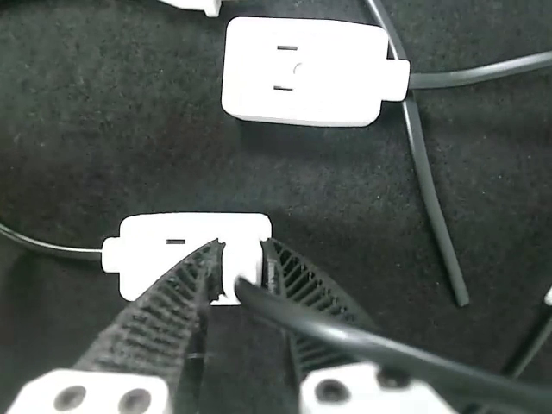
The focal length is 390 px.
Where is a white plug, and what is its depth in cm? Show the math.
Pixel: (296, 71)
Edges: (224, 66), (408, 78)
Span in the image = sqrt((408 - 224)^2 + (78 - 66)^2) = 184 px
Physical span: about 5.6 cm
Distance from the camera = focal length * physical span / span in the image = 390 * 5.6 / 184 = 11.9 cm
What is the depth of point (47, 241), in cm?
14.9
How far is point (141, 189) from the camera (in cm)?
14.5
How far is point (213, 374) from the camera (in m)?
0.15
